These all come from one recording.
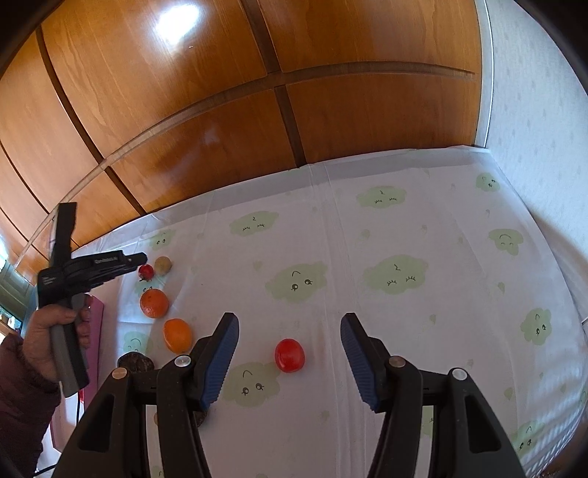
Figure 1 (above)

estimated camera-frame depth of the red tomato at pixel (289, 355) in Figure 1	0.180 m
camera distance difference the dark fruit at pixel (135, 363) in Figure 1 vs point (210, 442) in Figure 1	0.044 m
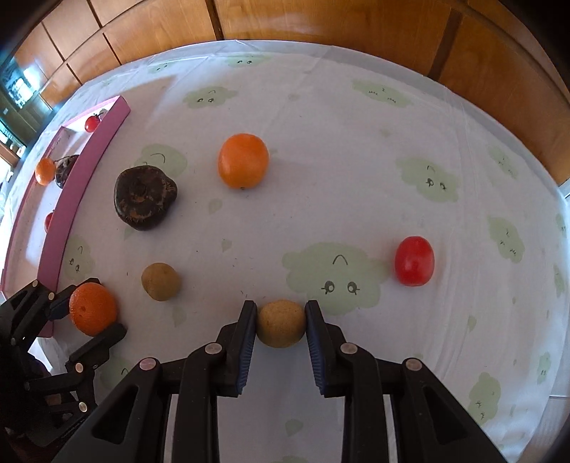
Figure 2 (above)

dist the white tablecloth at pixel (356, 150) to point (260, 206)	0.090 m
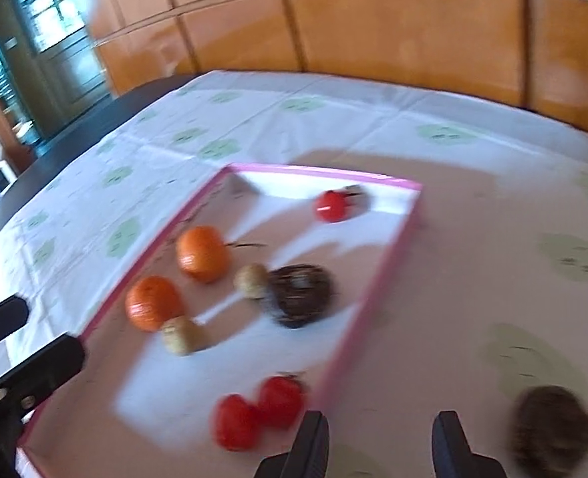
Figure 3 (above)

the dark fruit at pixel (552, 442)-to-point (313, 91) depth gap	0.407 m
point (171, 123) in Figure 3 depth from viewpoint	0.639 m
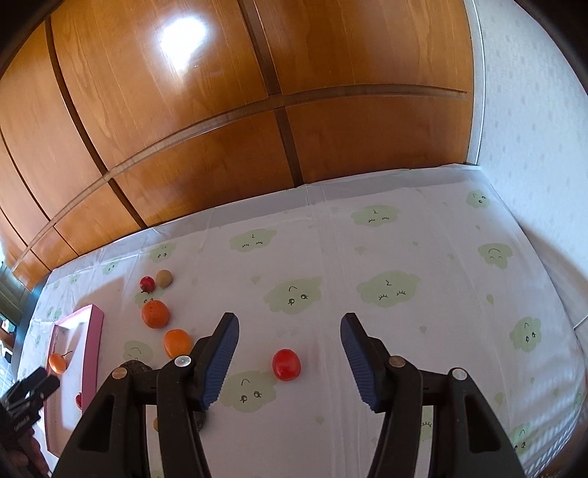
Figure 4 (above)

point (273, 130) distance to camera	0.332 m
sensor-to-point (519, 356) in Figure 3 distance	0.200 m
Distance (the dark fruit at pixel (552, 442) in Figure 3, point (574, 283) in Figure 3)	0.126 m
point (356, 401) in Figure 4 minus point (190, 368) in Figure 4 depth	0.100 m
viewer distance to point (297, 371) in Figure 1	0.188 m
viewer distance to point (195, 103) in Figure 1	0.278 m
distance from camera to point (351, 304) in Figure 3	0.255 m
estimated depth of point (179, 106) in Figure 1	0.275 m
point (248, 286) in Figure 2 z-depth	0.130 m
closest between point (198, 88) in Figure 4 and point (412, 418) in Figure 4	point (412, 418) in Figure 4
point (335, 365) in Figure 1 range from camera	0.183 m
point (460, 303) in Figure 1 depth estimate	0.179 m
